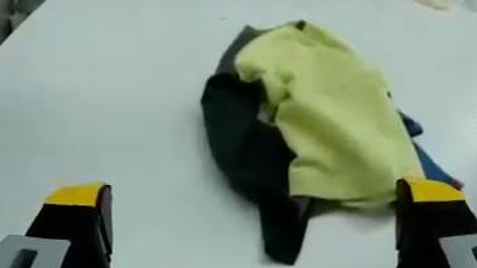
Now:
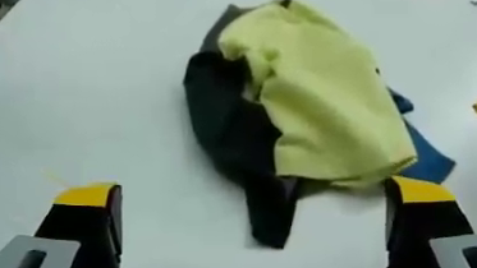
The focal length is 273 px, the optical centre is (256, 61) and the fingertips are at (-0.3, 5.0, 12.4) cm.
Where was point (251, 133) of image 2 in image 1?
[266, 154]
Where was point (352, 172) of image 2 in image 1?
[362, 193]
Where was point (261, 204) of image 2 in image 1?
[274, 222]
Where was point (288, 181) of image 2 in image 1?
[301, 200]
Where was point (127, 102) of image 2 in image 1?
[143, 119]
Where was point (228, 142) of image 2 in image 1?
[245, 163]
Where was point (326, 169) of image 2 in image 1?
[338, 189]
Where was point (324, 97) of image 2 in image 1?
[336, 120]
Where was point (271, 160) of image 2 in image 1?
[286, 180]
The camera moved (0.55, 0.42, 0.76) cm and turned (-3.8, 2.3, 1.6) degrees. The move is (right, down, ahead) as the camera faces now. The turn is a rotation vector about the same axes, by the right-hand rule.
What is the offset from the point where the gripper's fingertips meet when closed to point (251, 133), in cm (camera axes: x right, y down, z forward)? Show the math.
Same point in image 1: (266, 154)
Lens distortion: small
With the camera's turn undone = (266, 154) rotated by (3.8, -2.3, -1.6) degrees = (257, 134)
Shift in x = 257 − 251 = 6 px, too small to triangulate
Estimated depth ≈ 21.4 cm
Right of the camera ≈ -0.4 cm
Down from the camera ≈ 5.8 cm
Offset = (right, down, depth) − fingertips = (-0.4, 5.8, 21.4) − (-0.3, 5.0, 12.4) = (-0.1, 0.8, 9.0) cm
Between the fingers? no
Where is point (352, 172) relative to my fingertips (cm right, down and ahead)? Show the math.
Same point in image 1: (362, 193)
Lens distortion: too large to triangulate
Estimated depth ≈ 19.2 cm
Right of the camera ≈ 7.5 cm
Down from the camera ≈ 8.8 cm
Offset = (right, down, depth) − fingertips = (7.5, 8.8, 19.2) − (-0.3, 5.0, 12.4) = (7.8, 3.8, 6.8) cm
Between the fingers? no
